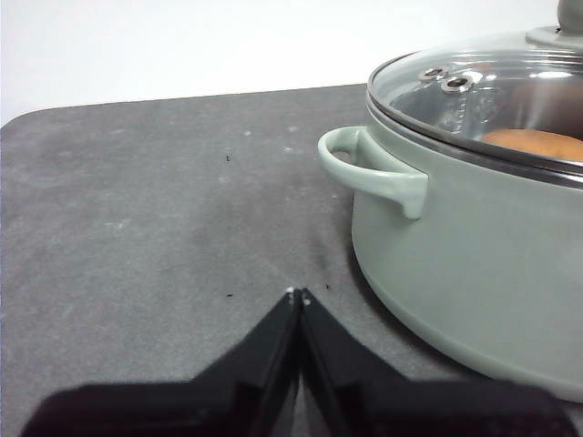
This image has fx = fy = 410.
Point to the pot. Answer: column 474, row 255
